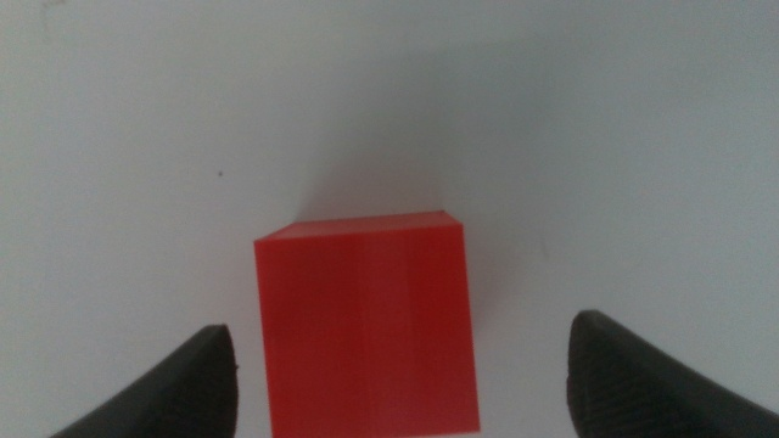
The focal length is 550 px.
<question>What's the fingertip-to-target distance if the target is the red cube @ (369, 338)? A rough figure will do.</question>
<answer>I'd put it at 2 centimeters.</answer>
